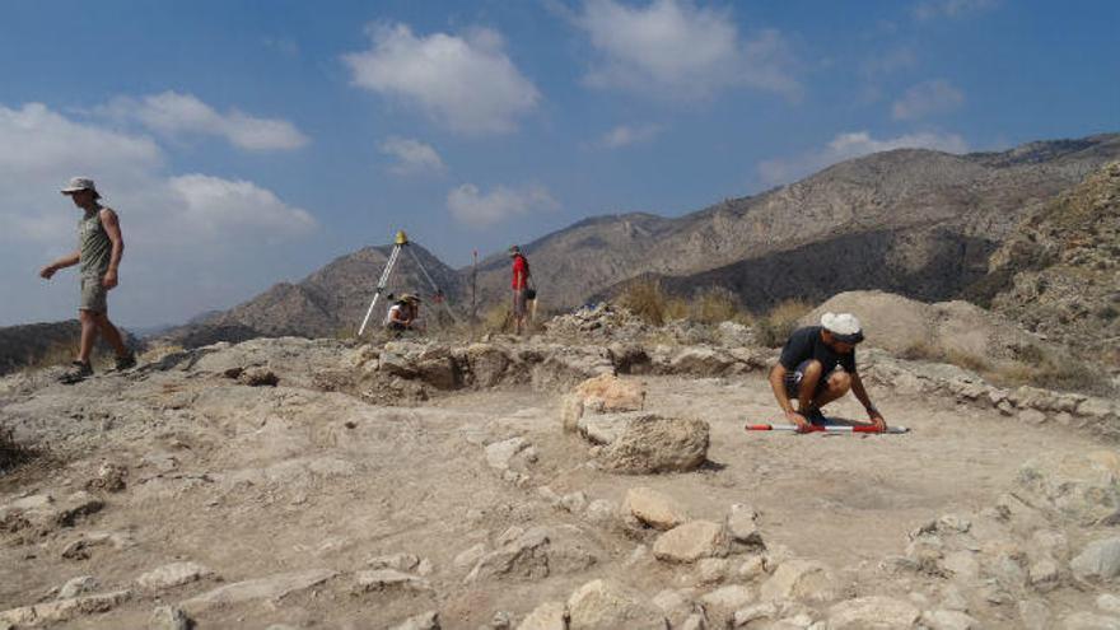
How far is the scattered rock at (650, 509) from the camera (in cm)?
346.1
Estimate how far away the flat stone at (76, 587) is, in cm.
318.9
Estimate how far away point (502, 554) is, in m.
3.197
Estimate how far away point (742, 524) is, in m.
3.229
